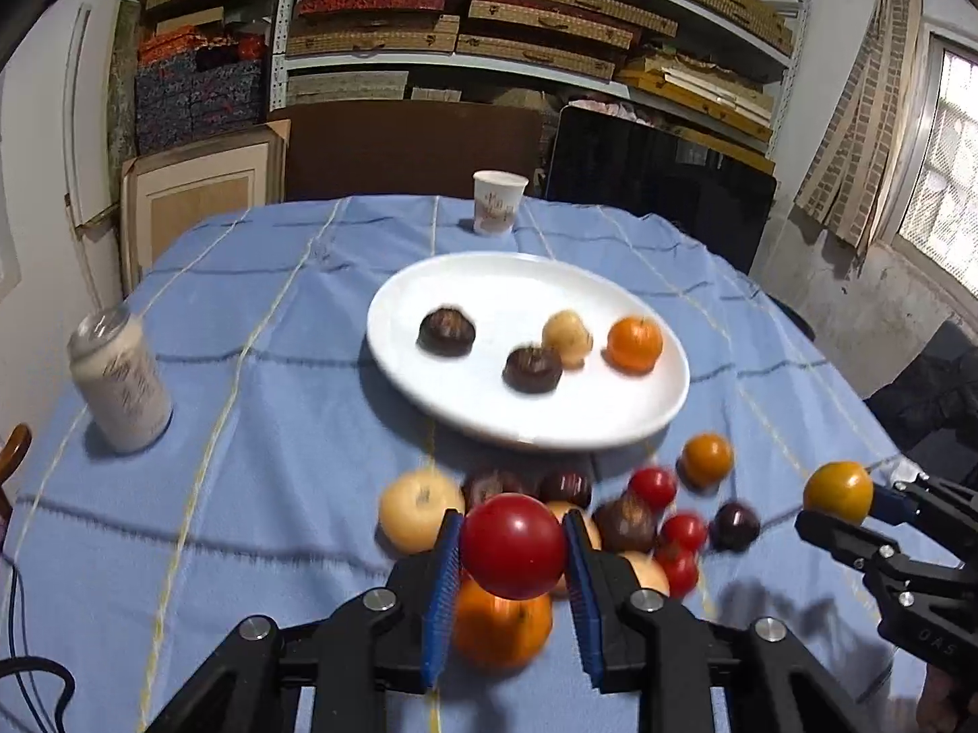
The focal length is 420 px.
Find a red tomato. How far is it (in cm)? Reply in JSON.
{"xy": [514, 546], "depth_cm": 10.1}
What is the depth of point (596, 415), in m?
0.295
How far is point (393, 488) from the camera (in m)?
0.198
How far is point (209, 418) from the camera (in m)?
0.238
